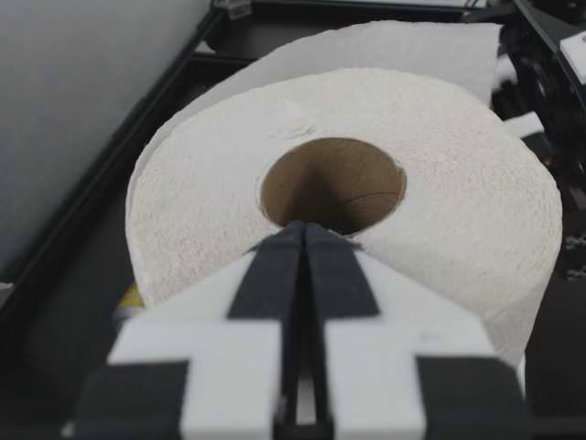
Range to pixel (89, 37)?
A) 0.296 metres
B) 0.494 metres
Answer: B
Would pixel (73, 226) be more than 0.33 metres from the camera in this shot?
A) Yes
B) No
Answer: A
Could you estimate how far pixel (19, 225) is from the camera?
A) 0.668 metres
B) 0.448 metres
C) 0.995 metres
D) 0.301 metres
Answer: B
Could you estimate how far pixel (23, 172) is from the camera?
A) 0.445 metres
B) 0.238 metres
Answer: A
